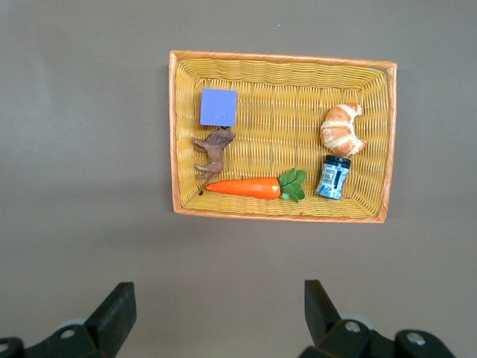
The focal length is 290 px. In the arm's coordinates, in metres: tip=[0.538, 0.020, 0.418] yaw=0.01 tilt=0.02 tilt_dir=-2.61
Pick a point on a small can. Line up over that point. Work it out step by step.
Small can: pixel (335, 171)
Where the gripper would land: (235, 185)
Gap right in the picture ≈ 0.184 m
Gap up in the picture ≈ 0.025 m
Picture right, in the arm's axes = (cos(yaw), sin(yaw)) = (cos(0.01), sin(0.01)) = (1.000, 0.010)
Picture up, in the arm's axes = (-sin(yaw), cos(yaw)) = (-0.010, 1.000)
Move = gap right × picture right + gap up × picture up = 0.184 × (1.000, 0.010) + 0.025 × (-0.010, 1.000) = (0.184, 0.027) m
Target = tip + move = (0.538, 0.020) + (0.184, 0.027) = (0.722, 0.047) m
Distance to move = √(0.184² + 0.027²) = 0.186 m
Already lined up (within 0.02 m)? 0.186 ≥ 0.02, so no
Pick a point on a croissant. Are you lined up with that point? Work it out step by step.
Croissant: pixel (338, 137)
Where the gripper would land: (235, 185)
Gap right in the picture ≈ 0.188 m
Gap up in the picture ≈ 0.088 m
Picture right, in the arm's axes = (cos(yaw), sin(yaw)) = (cos(0.01), sin(0.01)) = (1.000, 0.010)
Picture up, in the arm's axes = (-sin(yaw), cos(yaw)) = (-0.010, 1.000)
Move = gap right × picture right + gap up × picture up = 0.188 × (1.000, 0.010) + 0.088 × (-0.010, 1.000) = (0.187, 0.090) m
Target = tip + move = (0.538, 0.020) + (0.187, 0.090) = (0.725, 0.110) m
Distance to move = √(0.187² + 0.090²) = 0.208 m
Lined up (within 0.02 m)? 0.208 ≥ 0.02, so no
